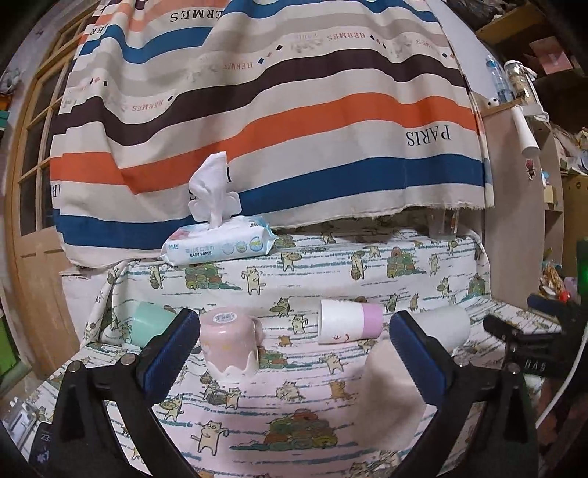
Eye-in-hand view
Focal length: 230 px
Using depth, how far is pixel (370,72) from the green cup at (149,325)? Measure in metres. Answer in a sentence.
My estimate is 0.659 meters.
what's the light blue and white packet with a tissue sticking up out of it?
it's a pack of baby wipes.
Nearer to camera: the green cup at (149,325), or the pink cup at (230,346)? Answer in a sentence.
The pink cup is nearer the lens.
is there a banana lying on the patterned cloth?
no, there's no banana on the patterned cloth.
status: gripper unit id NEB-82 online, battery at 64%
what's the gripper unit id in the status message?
the gripper unit id is NEB-82.
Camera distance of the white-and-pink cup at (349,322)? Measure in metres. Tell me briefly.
Around 0.343 meters.
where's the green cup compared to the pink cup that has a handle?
the green cup is to the left of the pink cup with the handle.
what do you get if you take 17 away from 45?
45 minus 17 is 28.
